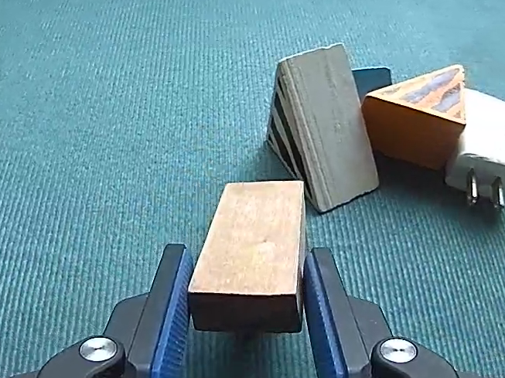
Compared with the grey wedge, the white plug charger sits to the right in the photo.
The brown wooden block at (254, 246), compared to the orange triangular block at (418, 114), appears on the left side in the image.
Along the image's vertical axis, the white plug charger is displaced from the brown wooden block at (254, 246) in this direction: up.
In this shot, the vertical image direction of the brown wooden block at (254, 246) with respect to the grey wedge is down.
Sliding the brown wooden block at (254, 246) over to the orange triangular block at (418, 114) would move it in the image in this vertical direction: up.
